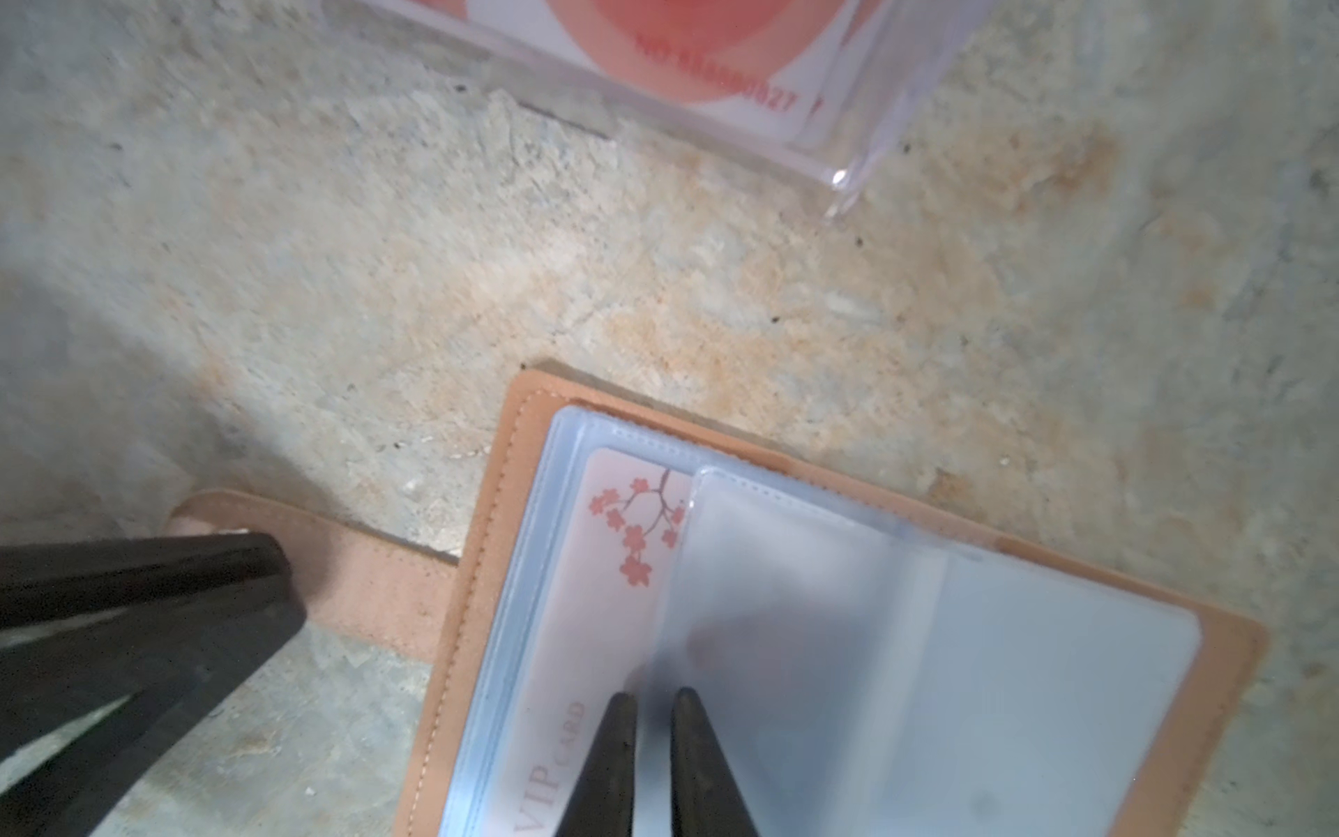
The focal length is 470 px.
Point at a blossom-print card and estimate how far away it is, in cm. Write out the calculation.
Pixel: (593, 632)
Edges: (533, 637), (642, 671)
Apparent span = √((642 - 533)² + (671 - 637)²) = 114 px
Actual span ≈ 2.4 cm
Depth = focal length · actual span / apparent span = 470 · 2.4 / 114 = 9.9 cm
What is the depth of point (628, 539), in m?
0.096
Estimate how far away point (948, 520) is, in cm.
10.0
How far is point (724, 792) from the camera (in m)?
0.067
